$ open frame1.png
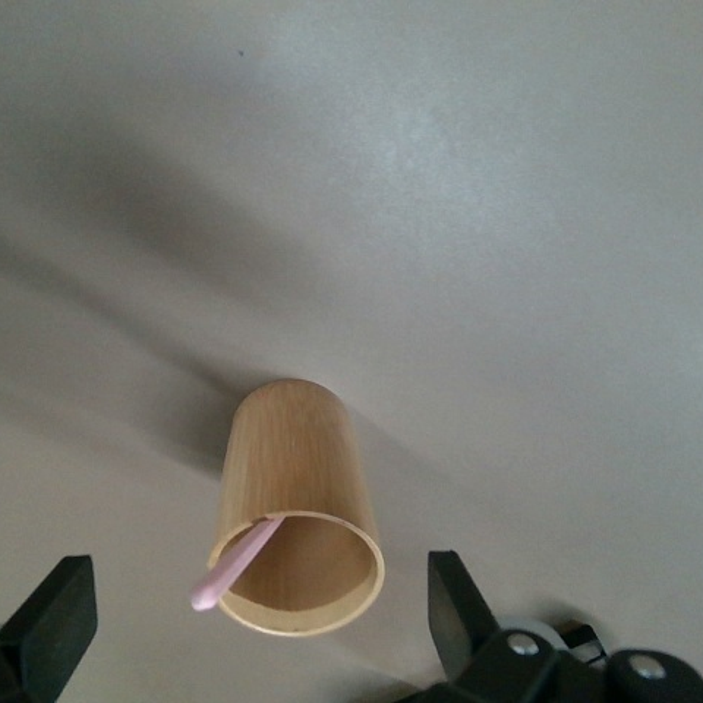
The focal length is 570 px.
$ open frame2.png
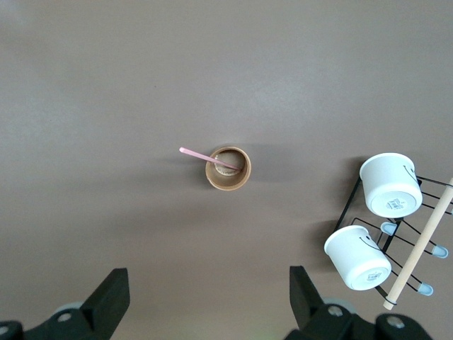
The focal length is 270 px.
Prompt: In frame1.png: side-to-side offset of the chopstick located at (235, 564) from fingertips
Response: Should be 1.1 centimeters left.

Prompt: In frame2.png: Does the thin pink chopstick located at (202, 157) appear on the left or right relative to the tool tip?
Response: My answer: left.

